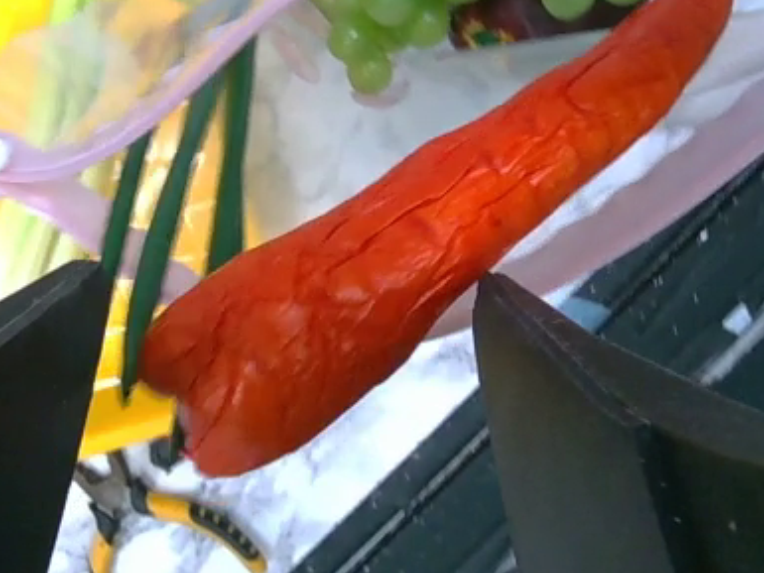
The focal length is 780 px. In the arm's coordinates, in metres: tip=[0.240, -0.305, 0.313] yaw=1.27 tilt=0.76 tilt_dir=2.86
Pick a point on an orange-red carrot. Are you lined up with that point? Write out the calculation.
Orange-red carrot: pixel (300, 324)
Going straight down, the gripper lands at: (283, 291)
Error right in the image ~ 0.005 m
Error up in the image ~ -0.002 m
Image right, in the arm's axes = (cos(yaw), sin(yaw)) = (cos(1.27), sin(1.27)) = (0.296, 0.955)
Image up, in the arm's axes = (-sin(yaw), cos(yaw)) = (-0.955, 0.296)
Move = error right * image right + error up * image up = 0.005 * (0.296, 0.955) + (-0.002) * (-0.955, 0.296) = (0.003, 0.004) m
New position = tip + move = (0.240, -0.305) + (0.003, 0.004) = (0.243, -0.301) m
Distance to move = sqrt(0.003**2 + 0.004**2) = 0.005 m
Lined up (within 0.02 m)? 0.005 < 0.02, so yes
